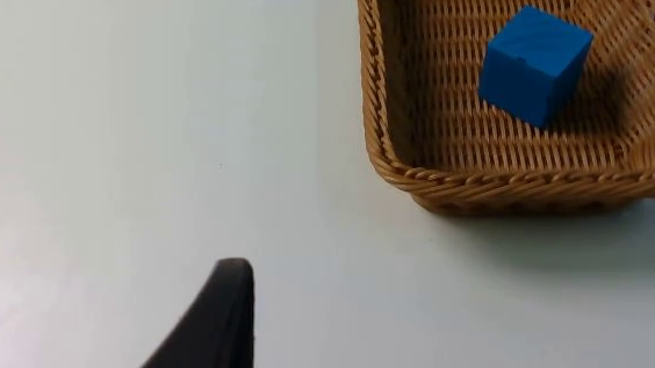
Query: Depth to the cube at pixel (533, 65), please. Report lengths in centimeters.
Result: around 45.9 centimeters
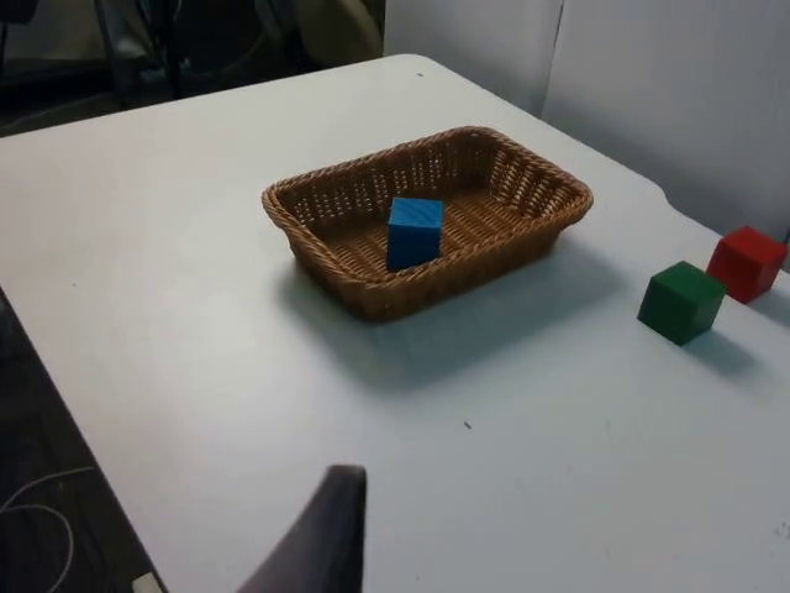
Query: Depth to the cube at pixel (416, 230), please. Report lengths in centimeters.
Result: around 70.0 centimeters
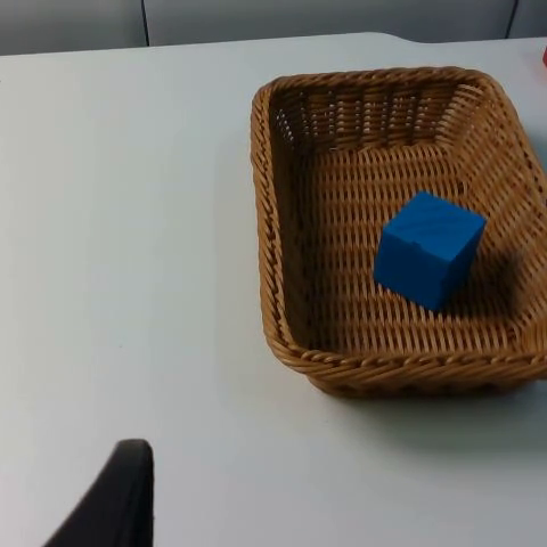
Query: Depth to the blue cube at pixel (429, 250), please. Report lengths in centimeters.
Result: around 45.9 centimeters
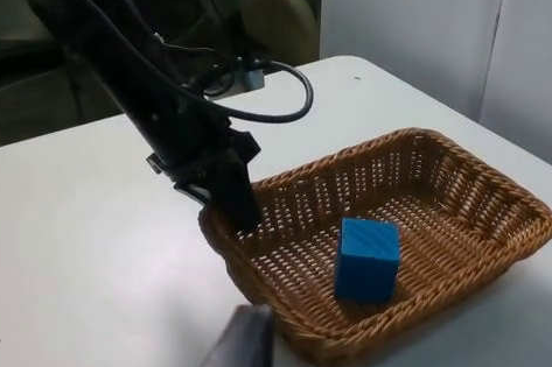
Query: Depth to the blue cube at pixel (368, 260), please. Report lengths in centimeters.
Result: around 61.6 centimeters
